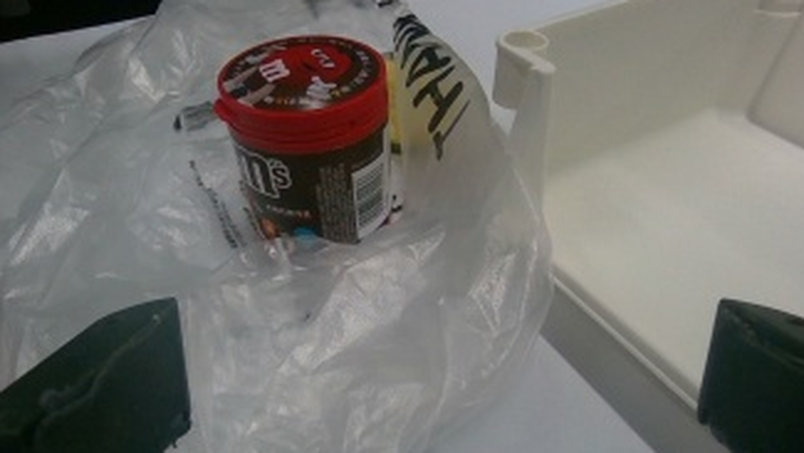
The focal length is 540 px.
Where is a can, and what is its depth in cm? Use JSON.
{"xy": [303, 92], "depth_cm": 18.9}
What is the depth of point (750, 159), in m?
0.276
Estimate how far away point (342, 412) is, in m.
0.153
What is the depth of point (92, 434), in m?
0.063
